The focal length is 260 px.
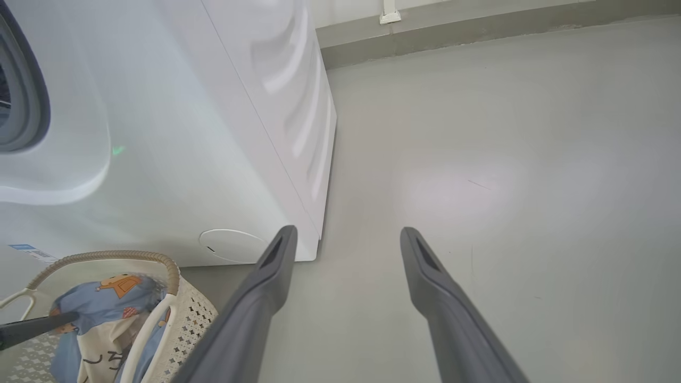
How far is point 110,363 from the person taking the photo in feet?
1.100

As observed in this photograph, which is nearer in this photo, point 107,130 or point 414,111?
point 107,130

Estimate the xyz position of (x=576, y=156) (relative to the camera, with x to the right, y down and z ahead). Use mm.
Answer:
(410, -57, 450)

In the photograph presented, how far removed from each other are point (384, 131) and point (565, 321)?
46.2cm

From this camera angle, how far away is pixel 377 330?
0.344 m

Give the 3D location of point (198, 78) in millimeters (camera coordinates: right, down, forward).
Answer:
(-106, -83, 196)

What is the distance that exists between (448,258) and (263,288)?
0.364 metres

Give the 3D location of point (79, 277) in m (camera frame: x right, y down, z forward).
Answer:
(-0.412, 0.140, 0.398)

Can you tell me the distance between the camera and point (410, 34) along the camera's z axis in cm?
82.0

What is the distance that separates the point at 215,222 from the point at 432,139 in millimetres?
448

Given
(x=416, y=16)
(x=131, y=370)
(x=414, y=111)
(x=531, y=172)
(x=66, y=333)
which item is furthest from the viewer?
(x=416, y=16)

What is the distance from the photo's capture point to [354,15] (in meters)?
0.943

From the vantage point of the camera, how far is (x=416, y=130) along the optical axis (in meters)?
0.600

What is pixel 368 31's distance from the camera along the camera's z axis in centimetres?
86.8

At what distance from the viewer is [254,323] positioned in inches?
2.70

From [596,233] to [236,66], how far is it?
1.634 feet

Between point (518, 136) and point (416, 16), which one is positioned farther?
point (416, 16)

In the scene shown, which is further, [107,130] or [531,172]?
[531,172]

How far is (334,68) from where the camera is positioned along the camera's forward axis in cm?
91.2

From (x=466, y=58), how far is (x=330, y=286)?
744 mm

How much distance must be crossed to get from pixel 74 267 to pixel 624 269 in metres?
0.773

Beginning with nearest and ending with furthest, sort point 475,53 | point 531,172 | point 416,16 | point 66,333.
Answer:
point 66,333 < point 531,172 < point 475,53 < point 416,16

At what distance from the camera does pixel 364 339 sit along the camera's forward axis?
34.1cm
